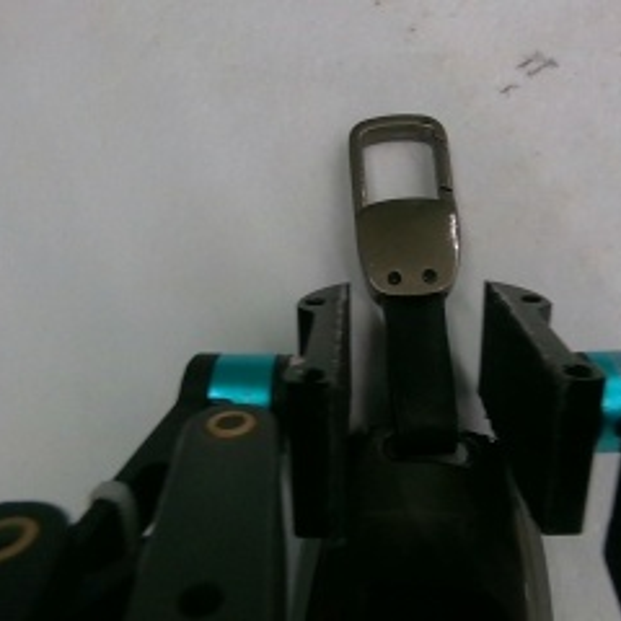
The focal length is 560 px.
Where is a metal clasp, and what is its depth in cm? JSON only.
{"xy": [407, 226], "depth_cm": 11.1}
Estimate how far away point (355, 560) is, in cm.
7.3
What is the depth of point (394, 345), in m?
0.10
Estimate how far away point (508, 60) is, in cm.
13.0
